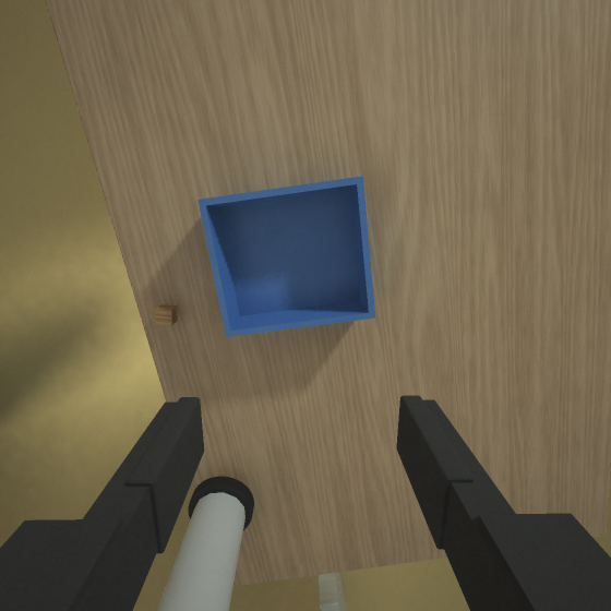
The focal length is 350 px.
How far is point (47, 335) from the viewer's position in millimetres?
1309

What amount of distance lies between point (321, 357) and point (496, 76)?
0.37 metres

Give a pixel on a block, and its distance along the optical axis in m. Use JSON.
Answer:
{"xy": [166, 314], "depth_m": 0.416}

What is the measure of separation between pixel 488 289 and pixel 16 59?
148.1 centimetres

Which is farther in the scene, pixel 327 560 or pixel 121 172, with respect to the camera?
pixel 327 560

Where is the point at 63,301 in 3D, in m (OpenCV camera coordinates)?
(-0.876, -0.014, 1.276)

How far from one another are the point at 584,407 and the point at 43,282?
1544mm

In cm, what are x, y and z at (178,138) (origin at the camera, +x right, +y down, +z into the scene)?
(-13.9, -18.3, 38.5)

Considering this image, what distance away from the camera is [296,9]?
0.35 meters

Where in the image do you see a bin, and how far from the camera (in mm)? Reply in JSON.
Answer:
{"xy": [290, 256], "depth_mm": 416}

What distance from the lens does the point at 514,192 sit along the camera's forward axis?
0.40 metres

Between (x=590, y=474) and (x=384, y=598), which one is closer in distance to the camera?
(x=590, y=474)

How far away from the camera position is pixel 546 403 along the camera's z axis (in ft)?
1.54

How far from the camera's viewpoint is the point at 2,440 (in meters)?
1.42

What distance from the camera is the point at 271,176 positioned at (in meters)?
0.40

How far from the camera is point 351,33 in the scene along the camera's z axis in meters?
0.36

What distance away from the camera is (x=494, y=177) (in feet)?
1.30

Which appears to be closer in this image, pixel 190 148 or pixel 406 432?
pixel 406 432

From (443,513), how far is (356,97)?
396 mm
